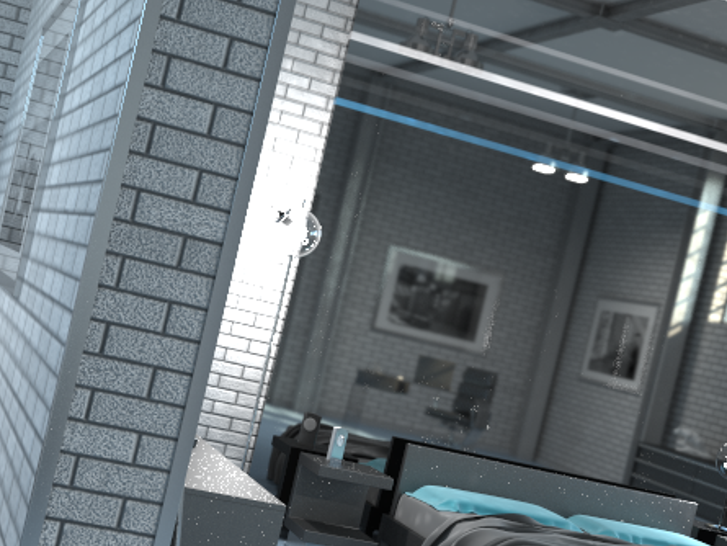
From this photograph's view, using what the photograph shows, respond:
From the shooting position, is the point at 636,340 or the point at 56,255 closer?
the point at 56,255

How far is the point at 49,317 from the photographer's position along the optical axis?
3.50 metres

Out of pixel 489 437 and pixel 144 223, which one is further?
pixel 489 437

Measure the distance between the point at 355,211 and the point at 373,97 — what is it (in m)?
0.61

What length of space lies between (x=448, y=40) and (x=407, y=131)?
0.54 meters

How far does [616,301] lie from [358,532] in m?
2.01

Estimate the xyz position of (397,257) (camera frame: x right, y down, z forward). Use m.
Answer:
(0.19, -0.08, 7.84)

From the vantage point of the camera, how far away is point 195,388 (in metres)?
3.12

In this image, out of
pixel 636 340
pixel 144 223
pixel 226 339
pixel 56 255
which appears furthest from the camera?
pixel 636 340

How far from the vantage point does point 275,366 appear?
302 inches

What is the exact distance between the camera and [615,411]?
8275mm

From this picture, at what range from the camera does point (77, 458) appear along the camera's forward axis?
305 cm

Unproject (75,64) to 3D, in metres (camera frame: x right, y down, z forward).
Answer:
(-0.85, -0.61, 4.32)

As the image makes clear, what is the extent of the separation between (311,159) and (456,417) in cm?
162

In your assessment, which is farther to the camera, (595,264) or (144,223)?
(595,264)

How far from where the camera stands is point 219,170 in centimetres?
312

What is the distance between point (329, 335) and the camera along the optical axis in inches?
305

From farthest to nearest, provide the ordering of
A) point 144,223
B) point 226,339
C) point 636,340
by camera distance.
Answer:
point 636,340
point 226,339
point 144,223

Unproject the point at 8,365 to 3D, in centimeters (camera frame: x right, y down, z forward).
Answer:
(-104, 27, 426)

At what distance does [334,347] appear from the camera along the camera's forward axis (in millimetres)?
7758

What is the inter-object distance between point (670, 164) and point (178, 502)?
5.72 m

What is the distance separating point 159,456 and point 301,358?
15.1ft

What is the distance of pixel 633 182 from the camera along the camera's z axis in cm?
824
